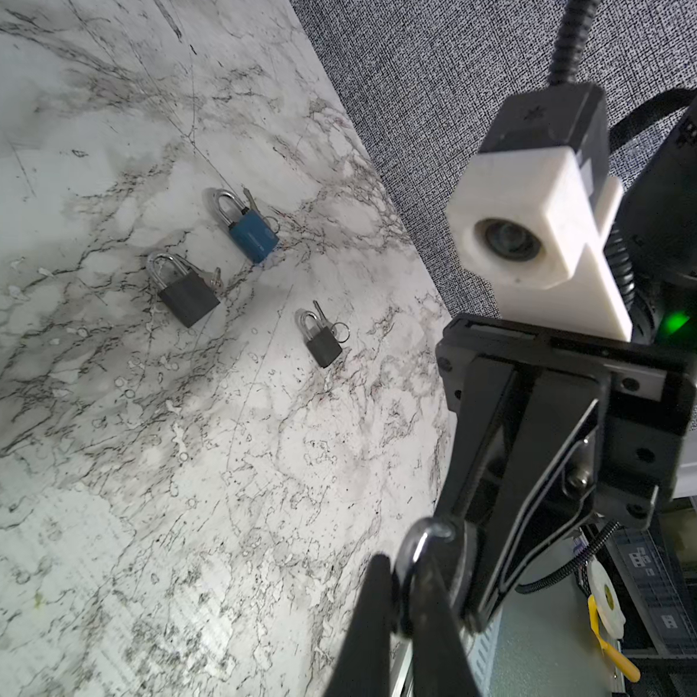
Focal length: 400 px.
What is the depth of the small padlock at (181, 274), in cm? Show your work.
Real size ≈ 5.2 cm
Opposite edges: (161, 251), (212, 309)
Size in pixels = √((212 − 161)² + (309 − 251)²) = 77 px
Distance = focal length × real size / size in pixels = 400 × 5.2 / 77 = 27.0 cm
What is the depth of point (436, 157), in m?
0.670
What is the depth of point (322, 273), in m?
0.430
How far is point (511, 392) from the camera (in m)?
0.151
